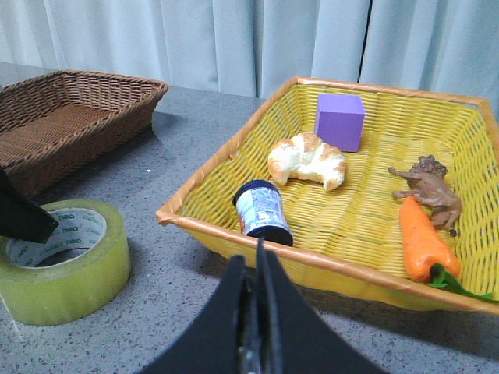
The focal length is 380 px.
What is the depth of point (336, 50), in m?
0.68
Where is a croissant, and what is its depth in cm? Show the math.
Pixel: (306, 160)
Opposite edges: (268, 155), (346, 166)
Apparent size = √((346 - 268)² + (166 - 155)²) = 79 px
Actual size ≈ 9.4 cm
Depth = focal length · actual size / apparent size = 380 · 9.4 / 79 = 45.2 cm
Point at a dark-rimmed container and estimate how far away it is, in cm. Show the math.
Pixel: (261, 213)
Opposite edges: (240, 222), (282, 209)
Apparent size = √((282 - 240)² + (222 - 209)²) = 44 px
Actual size ≈ 4.1 cm
Depth = focal length · actual size / apparent size = 380 · 4.1 / 44 = 35.4 cm
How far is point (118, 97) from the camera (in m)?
0.67
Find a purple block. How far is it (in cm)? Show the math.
Pixel: (341, 121)
Opposite edges: (316, 120), (363, 124)
Apparent size = √((363 - 316)² + (124 - 120)²) = 47 px
Actual size ≈ 6.3 cm
Depth = focal length · actual size / apparent size = 380 · 6.3 / 47 = 50.9 cm
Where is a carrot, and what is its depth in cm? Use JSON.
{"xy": [421, 238], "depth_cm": 33.7}
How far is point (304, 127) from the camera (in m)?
0.60
